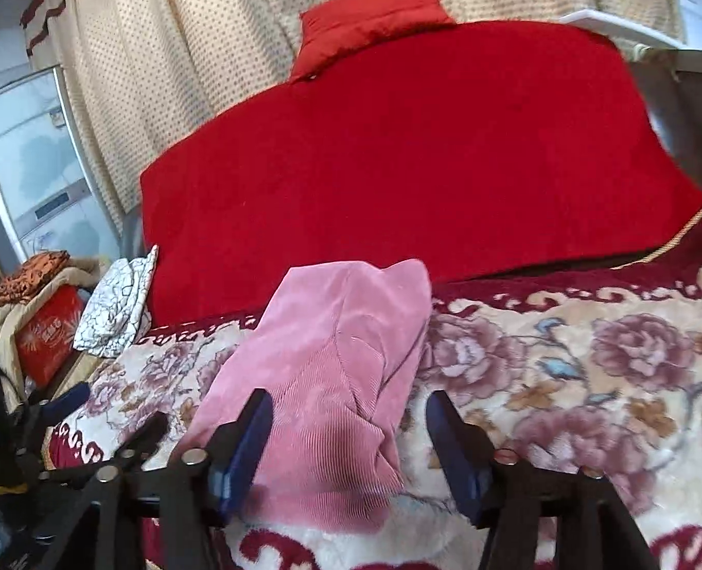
Q1. quick q: the spot at (277,450) under 24 centimeters from the cam?
A1. Yes.

Q2. Is the camera closer to the spot at (104,203) than to the spot at (289,371)?
A2. No.

Q3. Find the distance between the spot at (549,493) and the camera.
A3. 5.5 centimeters.

Q4. How far away does the spot at (433,111) sit from the point where this was shot?
A4. 50.1 centimeters.

Q5. between the spot at (580,498) and the spot at (416,299) which is further from camera
A5. The spot at (416,299).

Q6. how far apart the spot at (104,203) and the spot at (289,371)
A6. 143.8 centimeters.

